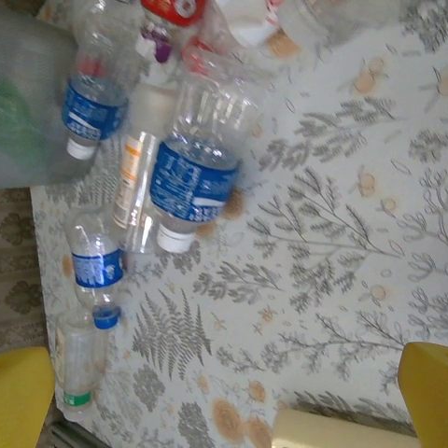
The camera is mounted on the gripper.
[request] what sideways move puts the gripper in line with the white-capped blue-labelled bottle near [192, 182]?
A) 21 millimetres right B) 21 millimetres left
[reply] B)
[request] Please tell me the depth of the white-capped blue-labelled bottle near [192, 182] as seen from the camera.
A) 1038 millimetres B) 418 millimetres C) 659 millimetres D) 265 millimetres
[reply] D)
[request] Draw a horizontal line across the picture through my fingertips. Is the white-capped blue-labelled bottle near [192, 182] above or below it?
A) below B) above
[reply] B)
